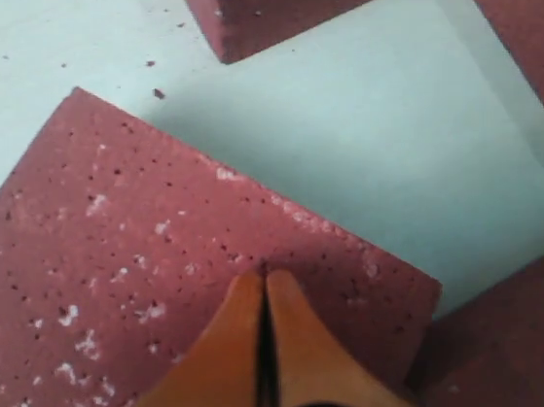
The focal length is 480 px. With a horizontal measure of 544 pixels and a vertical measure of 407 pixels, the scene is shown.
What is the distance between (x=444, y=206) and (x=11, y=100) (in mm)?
169

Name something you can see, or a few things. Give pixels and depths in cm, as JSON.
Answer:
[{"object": "loose brick", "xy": [145, 293], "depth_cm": 11.9}, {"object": "back brick", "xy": [280, 1], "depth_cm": 16.2}]

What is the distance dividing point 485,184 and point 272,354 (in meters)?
0.131

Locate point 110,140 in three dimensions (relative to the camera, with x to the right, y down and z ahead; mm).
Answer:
(-43, -17, 125)

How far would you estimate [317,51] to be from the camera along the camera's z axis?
0.192 metres

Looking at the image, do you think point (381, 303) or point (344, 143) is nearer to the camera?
point (381, 303)

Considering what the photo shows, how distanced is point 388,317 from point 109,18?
0.152m

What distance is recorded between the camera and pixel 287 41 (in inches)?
7.53

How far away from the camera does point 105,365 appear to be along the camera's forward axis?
116 millimetres

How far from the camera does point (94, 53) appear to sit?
183 mm

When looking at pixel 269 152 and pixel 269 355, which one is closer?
pixel 269 355

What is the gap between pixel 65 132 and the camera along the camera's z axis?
0.411 ft

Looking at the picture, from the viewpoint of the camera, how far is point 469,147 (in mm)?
191

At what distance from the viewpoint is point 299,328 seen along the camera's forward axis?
8.9cm

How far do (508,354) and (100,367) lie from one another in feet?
0.344

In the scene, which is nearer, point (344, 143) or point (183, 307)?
point (183, 307)

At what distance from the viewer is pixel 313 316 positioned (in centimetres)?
9.4

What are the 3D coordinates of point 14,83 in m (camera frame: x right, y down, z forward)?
(-0.097, -0.046, 0.178)
